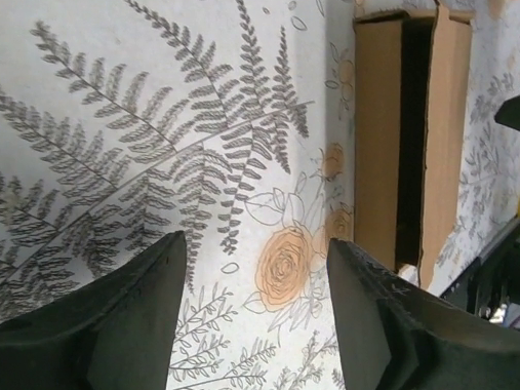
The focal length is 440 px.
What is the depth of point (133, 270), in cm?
10.9
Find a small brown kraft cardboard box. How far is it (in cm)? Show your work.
Position in the image: (412, 46)
Opposite edges: (403, 265), (414, 11)
Size in the image = √((414 - 403)² + (265 - 11)²) = 254 px
True size ≈ 12.9 cm
Distance from the camera = focal length · true size / size in the image = 440 · 12.9 / 254 = 22.3 cm
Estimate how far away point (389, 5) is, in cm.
23.3
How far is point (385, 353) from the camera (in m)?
0.080
